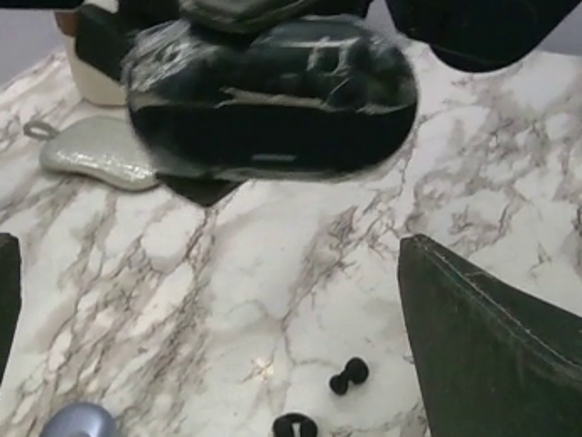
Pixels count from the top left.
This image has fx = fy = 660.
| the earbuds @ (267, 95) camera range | 5.5 in |
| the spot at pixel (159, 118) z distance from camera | 5.5 in |
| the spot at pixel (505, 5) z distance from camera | 11.1 in |
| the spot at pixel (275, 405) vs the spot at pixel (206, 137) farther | the spot at pixel (275, 405) |
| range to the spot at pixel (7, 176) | 25.3 in |
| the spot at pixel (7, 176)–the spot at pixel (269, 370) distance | 14.3 in |
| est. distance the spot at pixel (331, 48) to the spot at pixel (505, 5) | 6.8 in |
